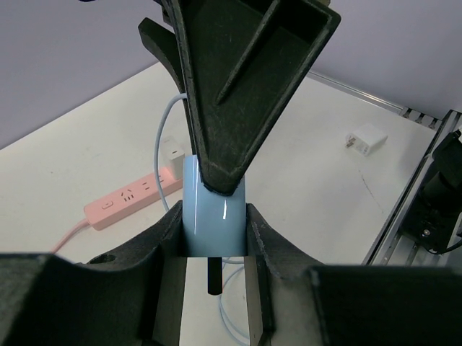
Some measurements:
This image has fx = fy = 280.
If you subtract the horizontal image position of the pink power strip from that of the white adapter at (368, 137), measured from the left edge, is the result positive?
A. no
B. yes

B. yes

Were the photo printed and hung upside down on a wall, which of the pink power strip or the white adapter would be seen nearer the ceiling?
A. the white adapter
B. the pink power strip

B. the pink power strip

Sweeping a sheet leftward across the whole view, which ends up covered first: the pink power strip or the white adapter?
A. the white adapter
B. the pink power strip

A. the white adapter

